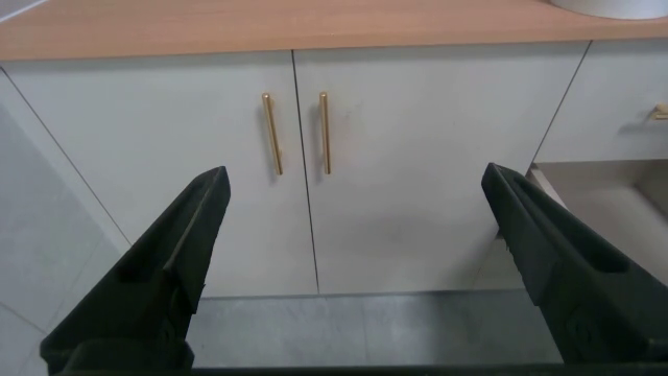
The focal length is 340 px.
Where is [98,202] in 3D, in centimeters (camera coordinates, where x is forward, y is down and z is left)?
(65.2, 2.0, 45.1)

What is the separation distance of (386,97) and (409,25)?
0.095 meters

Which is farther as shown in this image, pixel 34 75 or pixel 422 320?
pixel 422 320

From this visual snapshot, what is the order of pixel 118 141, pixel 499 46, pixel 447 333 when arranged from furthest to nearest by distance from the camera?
pixel 447 333 → pixel 118 141 → pixel 499 46

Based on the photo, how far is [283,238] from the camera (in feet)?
2.398

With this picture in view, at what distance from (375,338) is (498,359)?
12.31 inches

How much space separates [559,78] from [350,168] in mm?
327

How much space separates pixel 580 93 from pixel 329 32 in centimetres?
37.4

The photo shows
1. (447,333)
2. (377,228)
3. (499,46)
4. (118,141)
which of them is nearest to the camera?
(499,46)

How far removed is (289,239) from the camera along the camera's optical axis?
28.94 inches

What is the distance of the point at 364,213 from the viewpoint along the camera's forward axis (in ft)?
2.162

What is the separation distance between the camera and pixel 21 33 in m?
0.425

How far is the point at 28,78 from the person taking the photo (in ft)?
1.481

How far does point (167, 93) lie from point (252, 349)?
0.670 meters

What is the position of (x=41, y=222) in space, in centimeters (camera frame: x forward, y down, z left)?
(56.1, 5.2, 48.5)

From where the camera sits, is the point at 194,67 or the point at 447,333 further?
the point at 447,333

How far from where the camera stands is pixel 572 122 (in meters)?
0.521

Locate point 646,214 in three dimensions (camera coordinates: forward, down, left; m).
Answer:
(0.709, 0.048, -0.669)

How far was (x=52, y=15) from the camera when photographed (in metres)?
0.470

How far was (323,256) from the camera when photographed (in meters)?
0.783

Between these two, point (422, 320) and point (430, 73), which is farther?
point (422, 320)

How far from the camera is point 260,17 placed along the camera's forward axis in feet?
1.477

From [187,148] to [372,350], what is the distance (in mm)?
661
